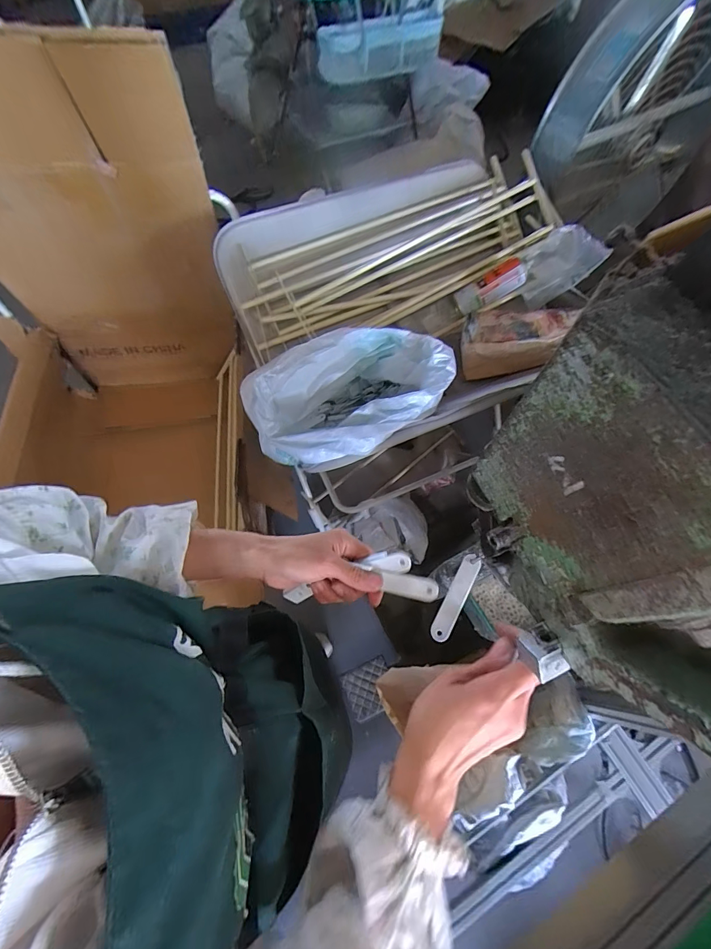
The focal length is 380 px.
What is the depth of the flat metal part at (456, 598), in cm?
36.8
